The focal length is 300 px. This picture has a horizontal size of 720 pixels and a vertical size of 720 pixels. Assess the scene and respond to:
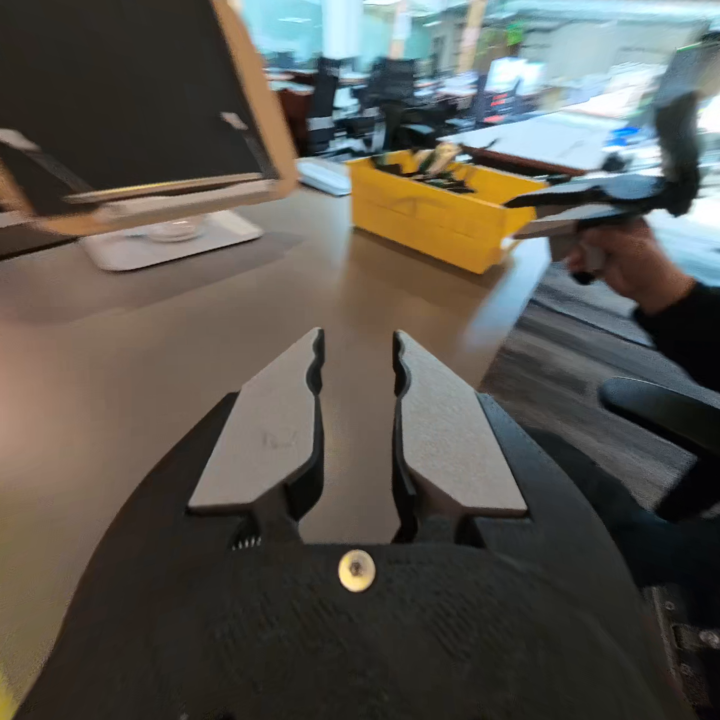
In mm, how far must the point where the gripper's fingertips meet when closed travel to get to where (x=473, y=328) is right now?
267

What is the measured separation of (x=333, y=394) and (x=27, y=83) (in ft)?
1.31

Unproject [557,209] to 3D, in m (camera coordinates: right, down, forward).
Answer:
(0.265, -0.202, 0.406)

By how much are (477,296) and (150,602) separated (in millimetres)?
453

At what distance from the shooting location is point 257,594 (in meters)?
0.05

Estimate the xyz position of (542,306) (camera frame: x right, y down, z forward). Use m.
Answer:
(1.122, -0.332, 1.861)

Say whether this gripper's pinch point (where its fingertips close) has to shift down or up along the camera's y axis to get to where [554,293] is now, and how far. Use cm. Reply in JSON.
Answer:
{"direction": "up", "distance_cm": 42.3}

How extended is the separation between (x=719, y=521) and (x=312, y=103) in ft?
10.18

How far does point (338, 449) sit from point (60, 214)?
0.36 meters

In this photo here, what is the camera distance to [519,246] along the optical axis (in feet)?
1.89

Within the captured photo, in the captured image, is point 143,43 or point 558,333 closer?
point 143,43

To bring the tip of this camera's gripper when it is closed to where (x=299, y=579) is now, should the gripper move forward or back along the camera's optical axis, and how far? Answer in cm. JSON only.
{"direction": "back", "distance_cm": 10.4}

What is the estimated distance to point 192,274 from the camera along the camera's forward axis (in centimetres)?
40.9

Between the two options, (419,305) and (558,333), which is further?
(558,333)

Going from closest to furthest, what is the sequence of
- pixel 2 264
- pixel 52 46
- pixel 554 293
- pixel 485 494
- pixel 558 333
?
1. pixel 485 494
2. pixel 52 46
3. pixel 2 264
4. pixel 558 333
5. pixel 554 293

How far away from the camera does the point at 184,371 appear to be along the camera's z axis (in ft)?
0.94

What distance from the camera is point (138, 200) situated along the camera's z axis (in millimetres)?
324

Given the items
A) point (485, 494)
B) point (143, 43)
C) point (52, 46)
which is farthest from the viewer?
point (143, 43)

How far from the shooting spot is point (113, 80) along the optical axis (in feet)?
1.04

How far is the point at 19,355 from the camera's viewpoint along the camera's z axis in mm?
285

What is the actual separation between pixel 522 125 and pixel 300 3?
522.4 cm

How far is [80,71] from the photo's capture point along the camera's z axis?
300 mm

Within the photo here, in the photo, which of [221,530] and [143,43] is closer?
[221,530]

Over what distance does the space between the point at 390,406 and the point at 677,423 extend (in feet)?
1.25

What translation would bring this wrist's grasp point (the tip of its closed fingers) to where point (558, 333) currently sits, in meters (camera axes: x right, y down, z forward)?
(1.103, -0.134, 1.522)

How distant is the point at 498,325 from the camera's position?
0.39 m

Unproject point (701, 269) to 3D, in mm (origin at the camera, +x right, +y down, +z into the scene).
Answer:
(2802, -740, 2479)
